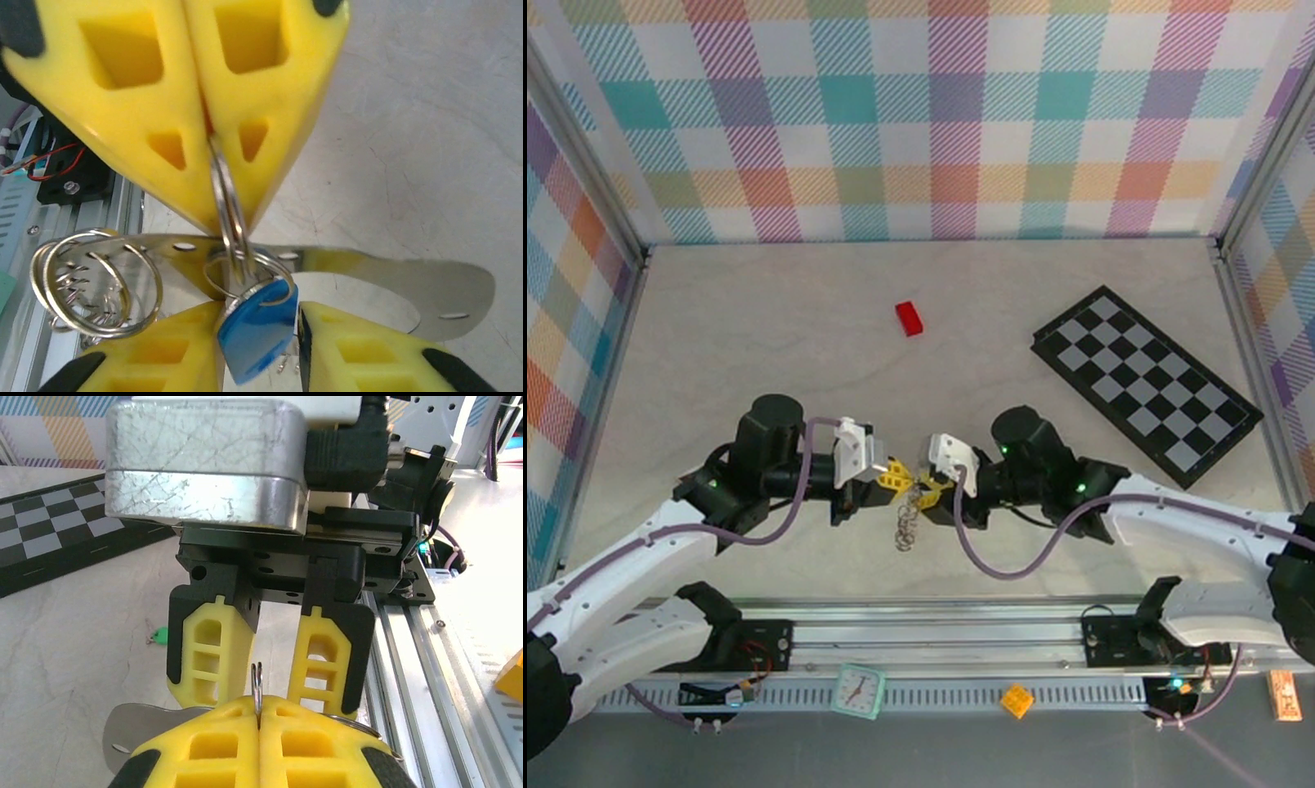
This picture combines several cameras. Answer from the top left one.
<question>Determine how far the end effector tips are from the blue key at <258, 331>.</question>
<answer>That's about 0.008 m.</answer>
